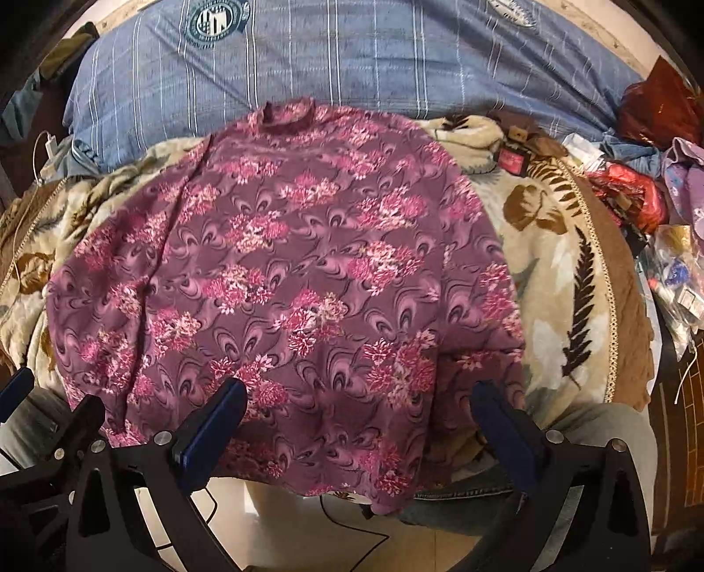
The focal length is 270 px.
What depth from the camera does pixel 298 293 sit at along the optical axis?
230 mm

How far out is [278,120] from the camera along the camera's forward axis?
0.361 meters

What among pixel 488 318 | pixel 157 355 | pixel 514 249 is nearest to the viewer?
pixel 488 318

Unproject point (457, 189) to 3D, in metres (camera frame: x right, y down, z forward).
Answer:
(0.093, -0.104, 0.224)

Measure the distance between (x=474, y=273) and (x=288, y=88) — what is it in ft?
1.464

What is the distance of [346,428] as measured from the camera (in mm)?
202

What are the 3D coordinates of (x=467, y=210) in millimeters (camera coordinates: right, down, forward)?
(96, -79, 213)

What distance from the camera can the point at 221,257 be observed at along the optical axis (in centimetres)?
25.2

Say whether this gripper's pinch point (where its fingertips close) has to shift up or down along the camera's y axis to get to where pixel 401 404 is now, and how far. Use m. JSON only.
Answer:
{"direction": "down", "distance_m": 0.034}

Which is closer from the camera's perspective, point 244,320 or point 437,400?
point 437,400

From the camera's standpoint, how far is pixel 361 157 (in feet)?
1.041

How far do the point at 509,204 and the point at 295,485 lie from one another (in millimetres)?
402

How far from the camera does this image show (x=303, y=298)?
22.2cm

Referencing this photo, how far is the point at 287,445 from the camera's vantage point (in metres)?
0.189

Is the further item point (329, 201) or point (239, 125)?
point (239, 125)

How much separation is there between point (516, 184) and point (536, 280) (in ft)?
0.621

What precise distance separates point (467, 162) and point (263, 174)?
12.32 inches

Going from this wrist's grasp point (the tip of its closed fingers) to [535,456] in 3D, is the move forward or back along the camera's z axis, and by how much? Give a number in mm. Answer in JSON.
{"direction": "back", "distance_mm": 73}

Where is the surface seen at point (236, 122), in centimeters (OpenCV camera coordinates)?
(-20.9, -31.1, 36.3)

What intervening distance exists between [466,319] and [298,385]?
133 millimetres

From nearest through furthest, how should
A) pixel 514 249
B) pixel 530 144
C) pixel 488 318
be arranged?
pixel 488 318
pixel 514 249
pixel 530 144

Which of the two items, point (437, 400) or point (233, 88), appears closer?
point (437, 400)

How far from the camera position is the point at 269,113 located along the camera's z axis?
36.4 cm

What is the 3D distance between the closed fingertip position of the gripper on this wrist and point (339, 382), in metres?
0.088

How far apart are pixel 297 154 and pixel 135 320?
29.0 cm

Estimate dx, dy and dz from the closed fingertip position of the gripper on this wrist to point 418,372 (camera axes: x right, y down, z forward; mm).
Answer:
(39, 11, 43)

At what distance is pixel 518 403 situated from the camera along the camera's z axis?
14.3cm
